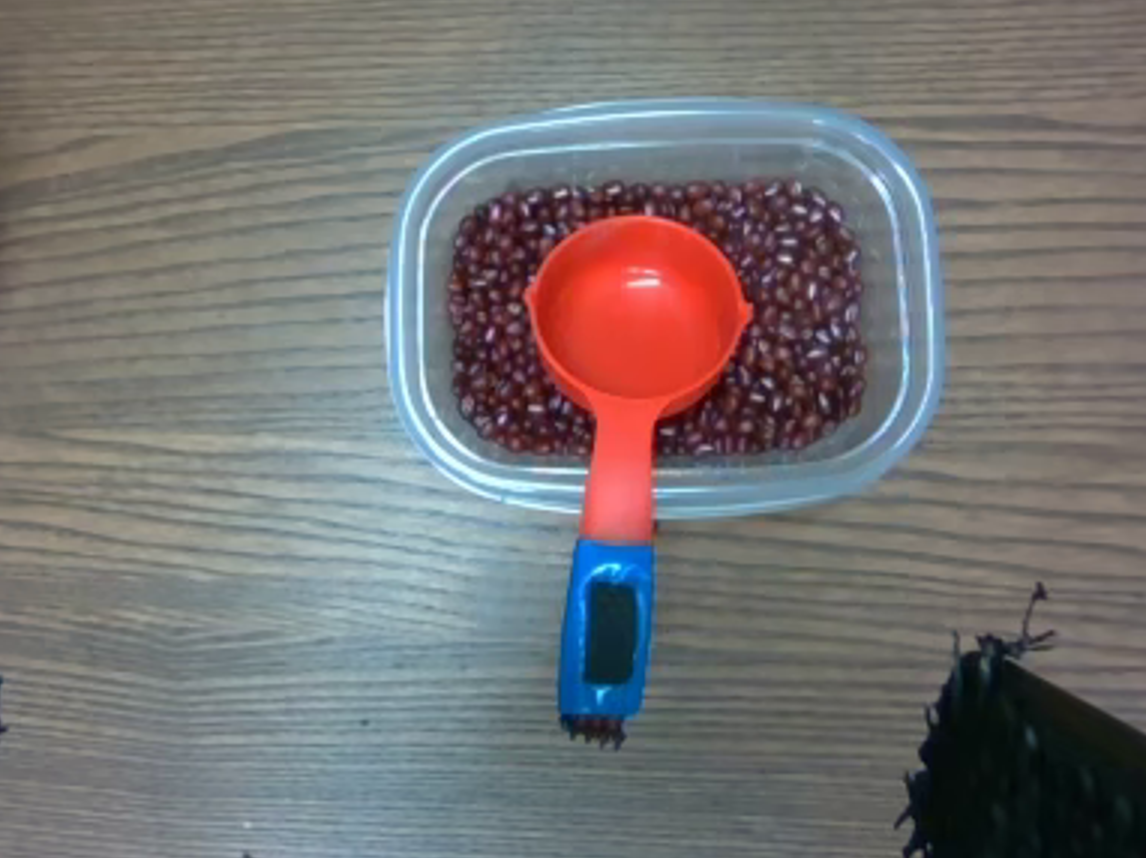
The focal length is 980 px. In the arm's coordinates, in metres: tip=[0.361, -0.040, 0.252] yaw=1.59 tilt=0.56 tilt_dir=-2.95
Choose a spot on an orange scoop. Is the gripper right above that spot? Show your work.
Orange scoop: at (640, 313)
Where the gripper would land: (548, 526)
Offset right in the image ≈ 0.031 m
Offset up in the image ≈ 0.070 m
Image right, in the arm's axes = (cos(yaw), sin(yaw)) = (cos(1.59), sin(1.59)) = (-0.019, 1.000)
Image up, in the arm's axes = (-sin(yaw), cos(yaw)) = (-1.000, -0.019)
Move = offset right × image right + offset up × image up = 0.031 × (-0.019, 1.000) + 0.070 × (-1.000, -0.019) = (-0.071, 0.030) m
Target = tip + move = (0.361, -0.040) + (-0.071, 0.030) = (0.290, -0.010) m
Distance to move = √((-0.071)² + 0.030²) = 0.077 m
Lined up (within 0.02 m)? 0.077 ≥ 0.02, so no
